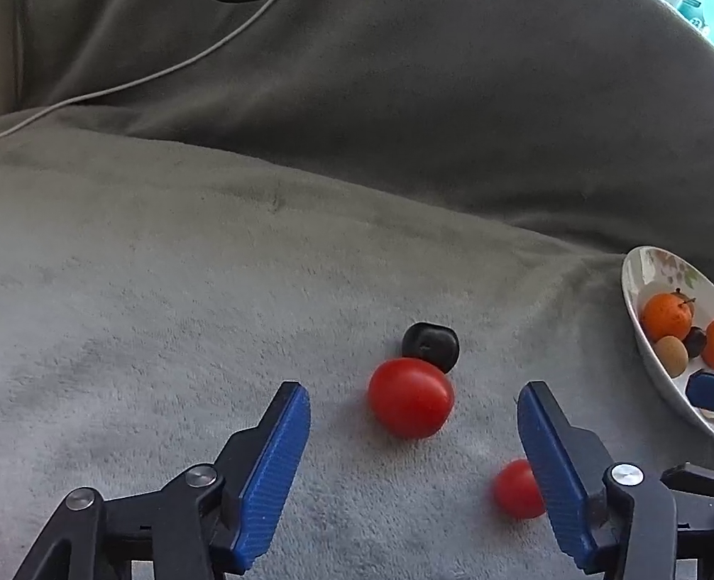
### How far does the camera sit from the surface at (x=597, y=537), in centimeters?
5.9

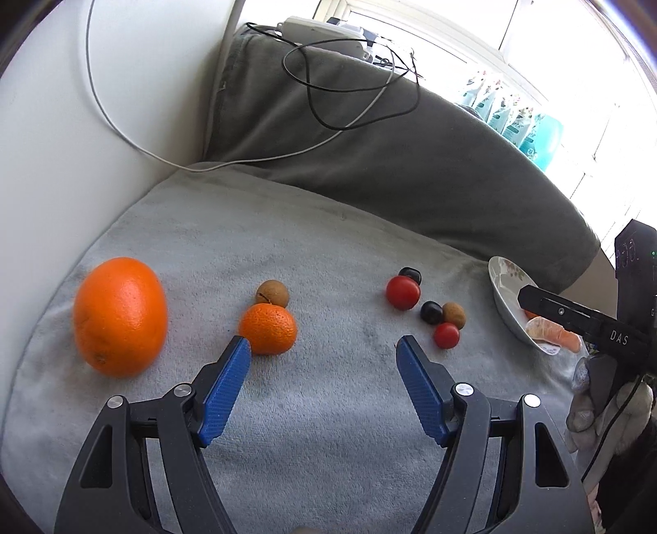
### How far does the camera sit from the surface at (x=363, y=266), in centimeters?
25.4

